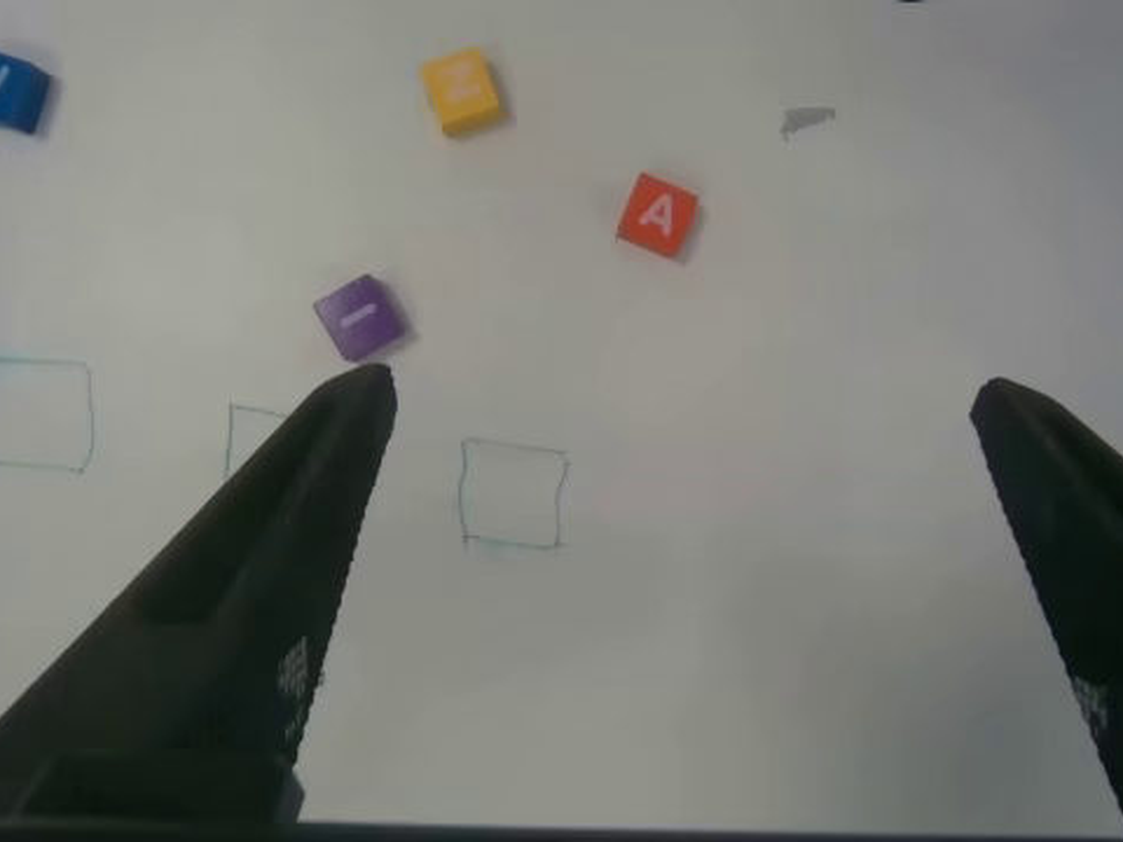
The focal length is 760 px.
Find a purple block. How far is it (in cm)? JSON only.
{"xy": [356, 312], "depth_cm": 34.6}
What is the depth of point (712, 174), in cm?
37.3
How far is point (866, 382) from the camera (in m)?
0.380
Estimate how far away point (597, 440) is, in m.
0.371
